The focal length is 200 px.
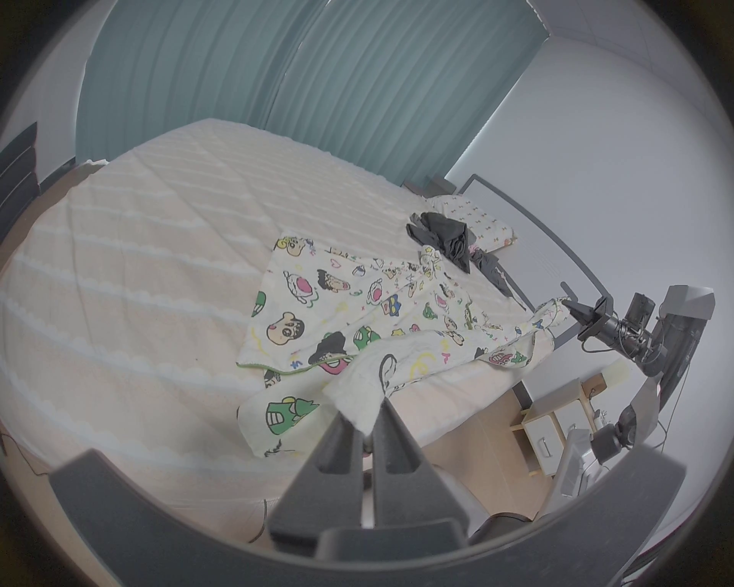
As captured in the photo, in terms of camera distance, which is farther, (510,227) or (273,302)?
(510,227)

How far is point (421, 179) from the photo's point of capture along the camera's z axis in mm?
1813

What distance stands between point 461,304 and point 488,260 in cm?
56.2

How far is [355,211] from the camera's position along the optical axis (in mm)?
593

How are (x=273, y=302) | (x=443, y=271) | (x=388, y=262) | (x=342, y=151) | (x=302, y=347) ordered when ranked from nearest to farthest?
1. (x=302, y=347)
2. (x=273, y=302)
3. (x=388, y=262)
4. (x=443, y=271)
5. (x=342, y=151)

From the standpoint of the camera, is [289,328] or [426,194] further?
[426,194]

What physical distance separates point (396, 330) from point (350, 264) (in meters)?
0.157

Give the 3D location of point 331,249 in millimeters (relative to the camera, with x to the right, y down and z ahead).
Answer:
(-65, -84, 369)

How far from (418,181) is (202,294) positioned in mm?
2119

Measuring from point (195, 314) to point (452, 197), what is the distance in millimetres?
1757

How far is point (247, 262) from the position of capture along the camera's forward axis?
254 millimetres

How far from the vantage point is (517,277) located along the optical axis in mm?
1155

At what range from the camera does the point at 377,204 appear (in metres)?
0.753

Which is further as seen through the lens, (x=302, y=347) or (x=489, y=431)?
(x=489, y=431)

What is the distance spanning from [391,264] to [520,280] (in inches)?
46.84

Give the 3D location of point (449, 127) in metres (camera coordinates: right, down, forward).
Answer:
(0.742, -1.488, 1.364)

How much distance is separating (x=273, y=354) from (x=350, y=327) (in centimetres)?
10.4

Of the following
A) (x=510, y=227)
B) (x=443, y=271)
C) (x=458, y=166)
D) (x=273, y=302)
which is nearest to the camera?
(x=273, y=302)

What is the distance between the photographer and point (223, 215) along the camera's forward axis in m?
0.297

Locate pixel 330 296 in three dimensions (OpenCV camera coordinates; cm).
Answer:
(-5.4, 0.4, 29.7)

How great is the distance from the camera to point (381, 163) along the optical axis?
4.987 ft

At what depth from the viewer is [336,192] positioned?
2.094ft

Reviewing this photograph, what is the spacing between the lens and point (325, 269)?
0.329 metres
